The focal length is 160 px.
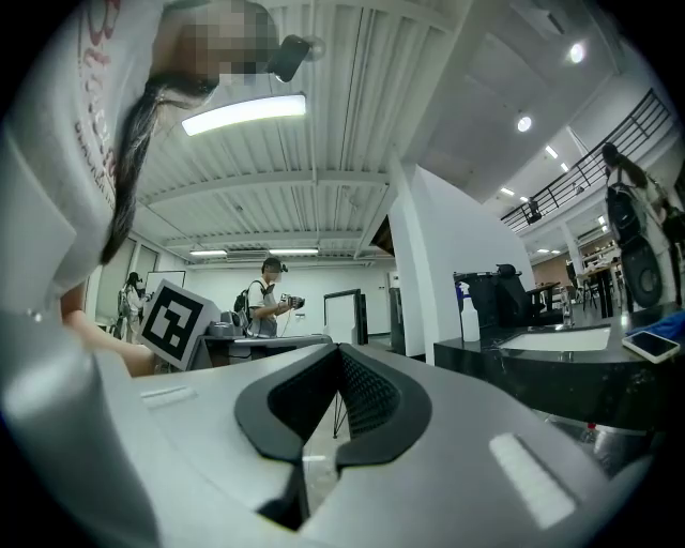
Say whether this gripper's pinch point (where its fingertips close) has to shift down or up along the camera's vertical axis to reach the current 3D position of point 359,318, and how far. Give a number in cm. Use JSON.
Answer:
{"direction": "down", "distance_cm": 26.4}

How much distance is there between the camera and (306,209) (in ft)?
8.772

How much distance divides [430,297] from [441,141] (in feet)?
16.112

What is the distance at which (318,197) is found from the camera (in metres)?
2.388

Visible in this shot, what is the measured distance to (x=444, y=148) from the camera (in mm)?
3583

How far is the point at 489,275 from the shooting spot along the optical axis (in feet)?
4.261

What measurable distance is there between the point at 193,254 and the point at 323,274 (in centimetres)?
357.1

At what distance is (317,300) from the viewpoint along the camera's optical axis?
13.066 feet

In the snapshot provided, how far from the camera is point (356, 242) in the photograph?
3878 mm

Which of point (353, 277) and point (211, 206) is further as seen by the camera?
point (353, 277)

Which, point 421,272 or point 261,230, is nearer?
point 421,272

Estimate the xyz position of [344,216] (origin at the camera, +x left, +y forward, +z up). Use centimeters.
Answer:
(-1.4, 296.8, 103.5)

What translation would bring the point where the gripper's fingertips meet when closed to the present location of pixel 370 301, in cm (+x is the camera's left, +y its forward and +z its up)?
(-71.0, 394.9, -71.5)

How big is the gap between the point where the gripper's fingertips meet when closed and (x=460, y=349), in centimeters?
68.7

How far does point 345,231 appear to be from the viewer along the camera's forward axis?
3460 millimetres

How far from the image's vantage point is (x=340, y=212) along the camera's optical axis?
2831mm

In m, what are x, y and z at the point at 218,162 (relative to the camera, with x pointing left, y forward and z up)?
(1.566, 1.499, 1.375)

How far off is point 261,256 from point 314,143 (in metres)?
3.194

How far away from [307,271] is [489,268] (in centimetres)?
388.8

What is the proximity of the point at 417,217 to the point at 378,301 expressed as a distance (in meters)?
3.056

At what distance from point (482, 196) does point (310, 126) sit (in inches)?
277.83

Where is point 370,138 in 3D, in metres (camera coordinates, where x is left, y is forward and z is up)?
(-0.302, 1.469, 1.459)

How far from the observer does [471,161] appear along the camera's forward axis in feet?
12.464

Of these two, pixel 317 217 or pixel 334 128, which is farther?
pixel 317 217

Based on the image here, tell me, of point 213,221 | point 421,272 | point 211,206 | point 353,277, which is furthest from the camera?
point 353,277

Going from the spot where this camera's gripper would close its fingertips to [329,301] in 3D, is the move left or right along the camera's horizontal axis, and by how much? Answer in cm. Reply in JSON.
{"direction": "left", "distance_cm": 11.0}

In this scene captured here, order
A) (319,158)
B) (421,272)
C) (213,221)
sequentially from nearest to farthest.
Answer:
(421,272)
(319,158)
(213,221)
